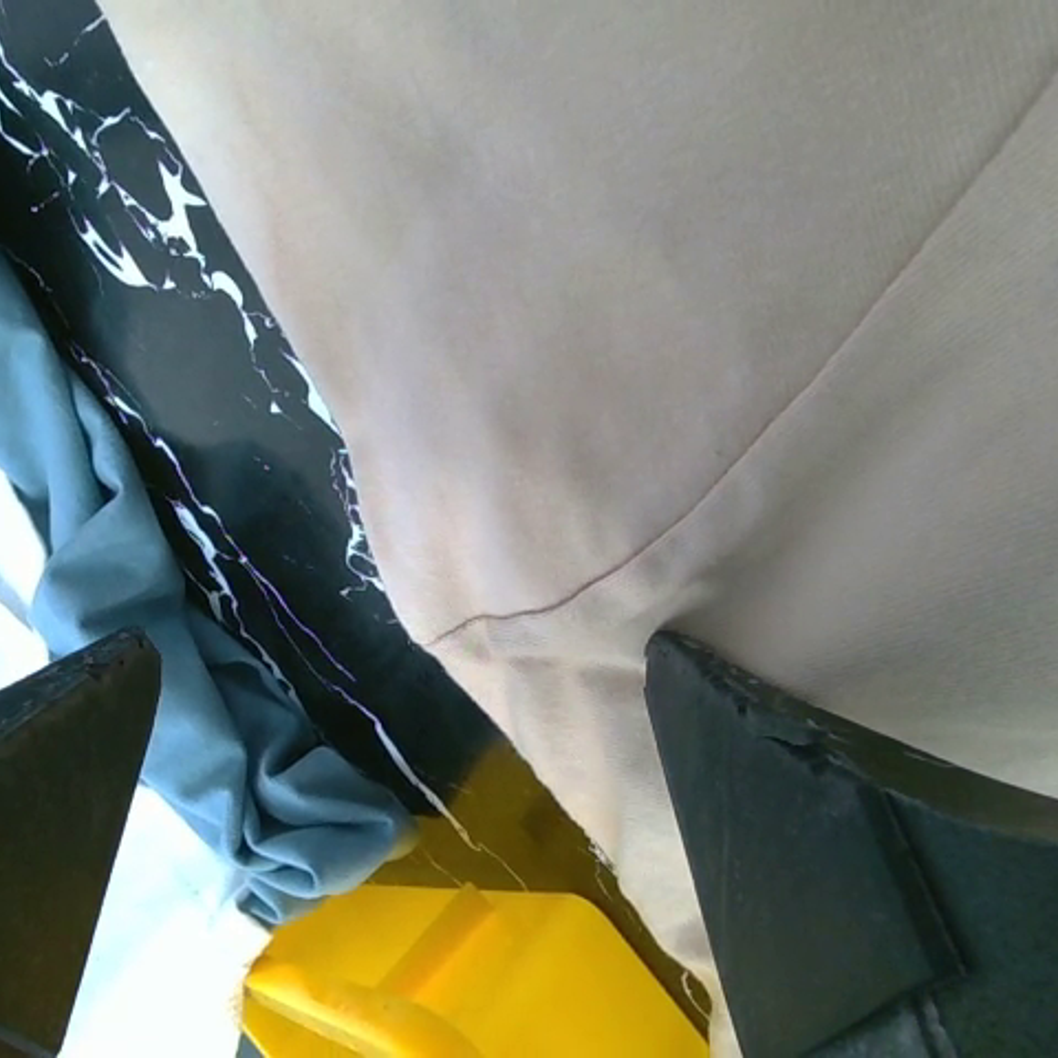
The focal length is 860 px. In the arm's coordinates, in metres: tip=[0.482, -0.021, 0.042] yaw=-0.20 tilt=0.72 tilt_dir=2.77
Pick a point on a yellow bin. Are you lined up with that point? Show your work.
Yellow bin: pixel (397, 970)
Where the gripper would land if lowered vertically: (484, 577)
Offset right in the image ≈ 0.006 m (measured parallel to the ground, though from here the point appears left of the landing spot)
Offset up in the image ≈ -0.116 m
Image right, in the arm's axes = (cos(yaw), sin(yaw)) = (cos(-0.20), sin(-0.20)) = (0.980, -0.199)
Image up, in the arm's axes = (-sin(yaw), cos(yaw)) = (0.199, 0.980)
Move = offset right * image right + offset up * image up = 0.006 * (0.980, -0.199) + (-0.116) * (0.199, 0.980) = (-0.017, -0.115) m
Target = tip + move = (0.482, -0.021) + (-0.017, -0.115) = (0.465, -0.136) m
Distance to move = sqrt((-0.017)^2 + (-0.115)^2) = 0.116 m
Lined up (within 0.02 m)? 0.116 >= 0.02, so no
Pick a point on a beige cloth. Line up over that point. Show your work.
Beige cloth: pixel (697, 314)
Where the gripper would land if lowered vertically: (484, 577)
Offset right in the image ≈ 0.025 m
Offset up in the image ≈ 0.062 m
Image right, in the arm's axes = (cos(yaw), sin(yaw)) = (cos(-0.20), sin(-0.20)) = (0.980, -0.199)
Image up, in the arm's axes = (-sin(yaw), cos(yaw)) = (0.199, 0.980)
Move = offset right * image right + offset up * image up = 0.025 * (0.980, -0.199) + 0.062 * (0.199, 0.980) = (0.037, 0.056) m
Target = tip + move = (0.482, -0.021) + (0.037, 0.056) = (0.519, 0.035) m
Distance to move = sqrt(0.037^2 + 0.056^2) = 0.067 m
Lined up already (within 0.02 m)? 0.067 >= 0.02, so no
